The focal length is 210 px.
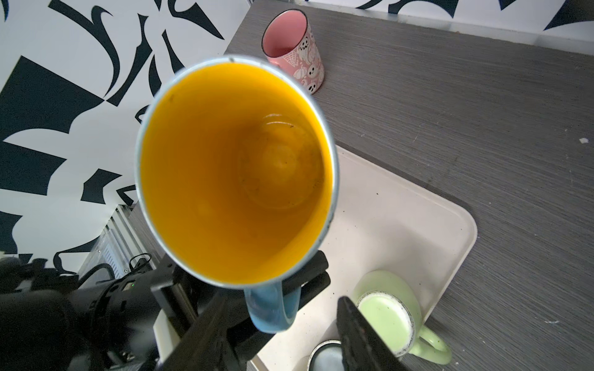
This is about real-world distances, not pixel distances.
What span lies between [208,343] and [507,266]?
0.367 meters

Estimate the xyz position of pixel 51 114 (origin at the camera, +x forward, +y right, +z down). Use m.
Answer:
(0.454, -0.508, -0.151)

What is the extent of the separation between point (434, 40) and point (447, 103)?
0.390 feet

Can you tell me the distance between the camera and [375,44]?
40.7cm

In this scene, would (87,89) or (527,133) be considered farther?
(87,89)

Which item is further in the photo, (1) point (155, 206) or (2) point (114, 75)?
(2) point (114, 75)

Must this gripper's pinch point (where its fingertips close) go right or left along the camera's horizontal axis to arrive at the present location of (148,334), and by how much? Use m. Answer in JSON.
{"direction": "left", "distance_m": 0.083}

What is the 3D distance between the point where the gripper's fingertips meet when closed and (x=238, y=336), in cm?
6.4

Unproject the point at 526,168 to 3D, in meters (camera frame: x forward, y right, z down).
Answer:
(0.276, 0.324, -0.024)

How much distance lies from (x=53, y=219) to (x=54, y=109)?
276mm

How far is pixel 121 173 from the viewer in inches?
24.25

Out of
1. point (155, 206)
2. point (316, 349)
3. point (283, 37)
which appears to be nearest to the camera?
point (155, 206)

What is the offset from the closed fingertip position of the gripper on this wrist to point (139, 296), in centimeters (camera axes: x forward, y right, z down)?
(4.1, -9.3, 1.6)

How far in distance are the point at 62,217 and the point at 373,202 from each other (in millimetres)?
775

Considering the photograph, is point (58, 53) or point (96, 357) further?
point (58, 53)

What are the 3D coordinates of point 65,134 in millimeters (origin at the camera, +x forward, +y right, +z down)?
(484, -510, -119)

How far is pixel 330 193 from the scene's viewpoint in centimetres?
7.7

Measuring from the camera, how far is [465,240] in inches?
11.10

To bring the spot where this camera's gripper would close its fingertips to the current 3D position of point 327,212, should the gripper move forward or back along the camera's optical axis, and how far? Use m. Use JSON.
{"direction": "back", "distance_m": 0.018}

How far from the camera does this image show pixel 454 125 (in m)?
0.322

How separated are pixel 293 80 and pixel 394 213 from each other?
12.31 inches

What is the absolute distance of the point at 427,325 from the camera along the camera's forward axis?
28.3 centimetres

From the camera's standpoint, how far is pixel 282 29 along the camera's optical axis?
14.72 inches

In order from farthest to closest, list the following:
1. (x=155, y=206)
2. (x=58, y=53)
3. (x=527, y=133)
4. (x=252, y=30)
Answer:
(x=252, y=30) > (x=58, y=53) > (x=527, y=133) > (x=155, y=206)

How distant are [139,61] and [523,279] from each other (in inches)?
32.18

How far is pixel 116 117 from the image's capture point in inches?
21.38

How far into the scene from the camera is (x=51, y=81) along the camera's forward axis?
1.417 ft
